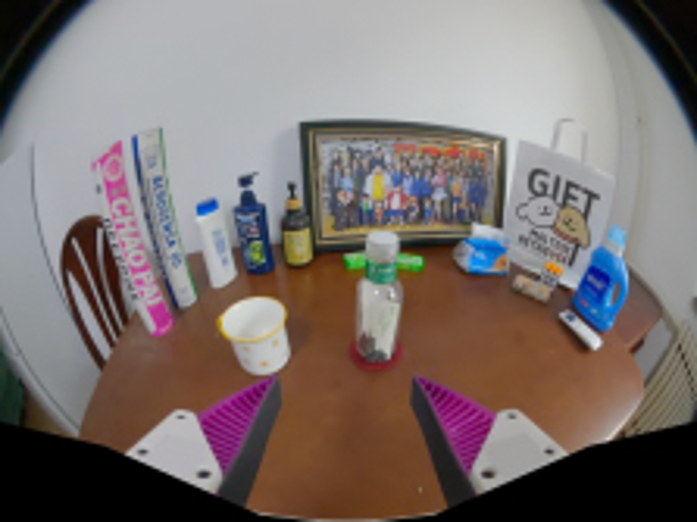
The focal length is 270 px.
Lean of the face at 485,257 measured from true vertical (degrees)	16
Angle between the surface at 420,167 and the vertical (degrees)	10
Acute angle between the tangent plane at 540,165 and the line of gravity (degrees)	2
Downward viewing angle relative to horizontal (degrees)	30
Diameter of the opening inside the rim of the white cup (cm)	8.6
